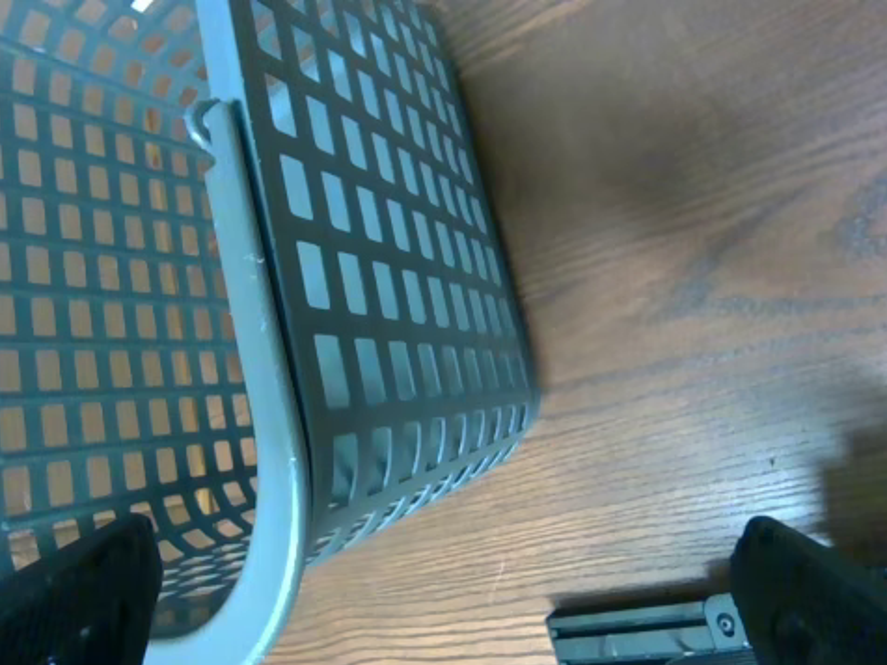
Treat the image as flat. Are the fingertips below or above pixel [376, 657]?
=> Above.
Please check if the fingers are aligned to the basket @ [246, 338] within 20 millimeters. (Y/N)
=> N.
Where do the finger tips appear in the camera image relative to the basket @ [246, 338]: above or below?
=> Below.
